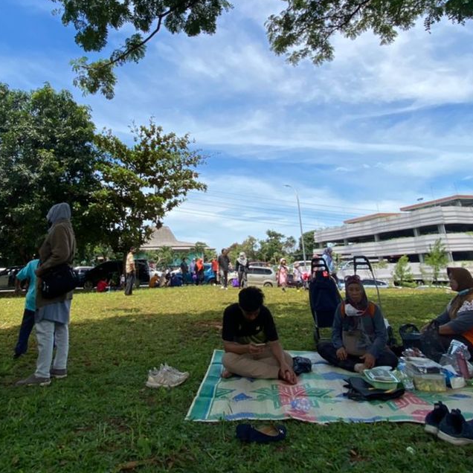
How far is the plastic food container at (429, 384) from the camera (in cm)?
355.3
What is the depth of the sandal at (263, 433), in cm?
262.7
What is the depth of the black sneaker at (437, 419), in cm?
275.2
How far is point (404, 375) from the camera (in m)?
3.691
